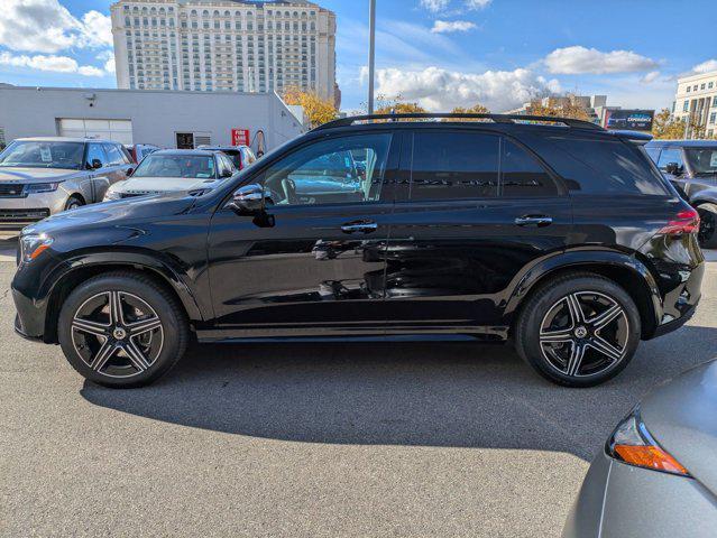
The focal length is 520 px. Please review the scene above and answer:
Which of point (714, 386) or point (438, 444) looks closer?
point (714, 386)

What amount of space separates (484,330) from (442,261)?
584 mm

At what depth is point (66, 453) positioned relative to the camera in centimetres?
285

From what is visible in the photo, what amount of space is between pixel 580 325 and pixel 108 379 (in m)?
3.26

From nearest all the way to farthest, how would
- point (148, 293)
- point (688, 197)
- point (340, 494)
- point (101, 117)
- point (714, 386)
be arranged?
point (714, 386)
point (340, 494)
point (148, 293)
point (688, 197)
point (101, 117)

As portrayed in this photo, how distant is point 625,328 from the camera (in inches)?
143

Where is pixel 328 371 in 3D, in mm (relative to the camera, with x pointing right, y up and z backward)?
(-229, -775, -3945)

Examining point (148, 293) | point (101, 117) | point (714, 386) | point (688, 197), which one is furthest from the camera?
point (101, 117)

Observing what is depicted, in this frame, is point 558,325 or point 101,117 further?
point 101,117

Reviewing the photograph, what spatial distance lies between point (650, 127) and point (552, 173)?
73.4 metres

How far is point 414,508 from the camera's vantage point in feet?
7.98

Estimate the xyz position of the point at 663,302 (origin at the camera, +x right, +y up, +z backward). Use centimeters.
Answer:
(215, -23, -368)

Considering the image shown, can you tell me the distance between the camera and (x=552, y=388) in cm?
371

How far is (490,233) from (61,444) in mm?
2892

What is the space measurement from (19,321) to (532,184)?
3.64 meters

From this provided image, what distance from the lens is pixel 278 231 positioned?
3.42 m

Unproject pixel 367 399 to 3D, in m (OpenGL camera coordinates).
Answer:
(0.06, -0.87, -3.50)

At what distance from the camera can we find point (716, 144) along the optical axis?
992 cm

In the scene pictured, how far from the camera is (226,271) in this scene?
135 inches

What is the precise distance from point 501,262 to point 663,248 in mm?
1155

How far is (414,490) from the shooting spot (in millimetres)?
2564

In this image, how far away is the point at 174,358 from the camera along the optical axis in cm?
357
